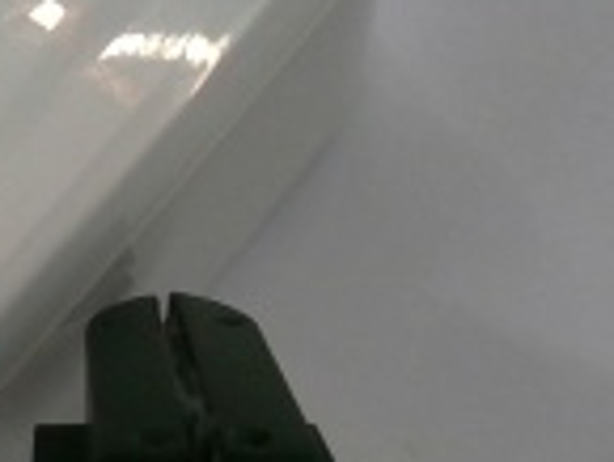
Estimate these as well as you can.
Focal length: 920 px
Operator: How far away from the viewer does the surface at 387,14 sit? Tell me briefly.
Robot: About 16.0 cm from the camera.
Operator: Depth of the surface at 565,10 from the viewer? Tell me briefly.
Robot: Roughly 15.9 cm from the viewpoint.
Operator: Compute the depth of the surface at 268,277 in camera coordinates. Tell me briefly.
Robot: Close to 14.8 cm.
